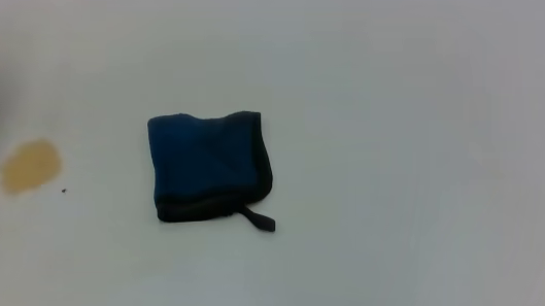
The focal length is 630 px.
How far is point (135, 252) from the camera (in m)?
0.544
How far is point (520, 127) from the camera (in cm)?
59.8
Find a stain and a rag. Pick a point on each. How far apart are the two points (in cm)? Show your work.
Stain: pixel (31, 166), depth ≈ 60.6 cm
Rag: pixel (209, 168), depth ≈ 57.3 cm
Gap across the image ≈ 17.2 cm
Depth gap = 60.6 − 57.3 = 3.3 cm
Distance = √(gap across the image² + depth gap²) = √(17.2² + 3.3²) = 17.5 cm
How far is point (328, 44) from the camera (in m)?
0.678
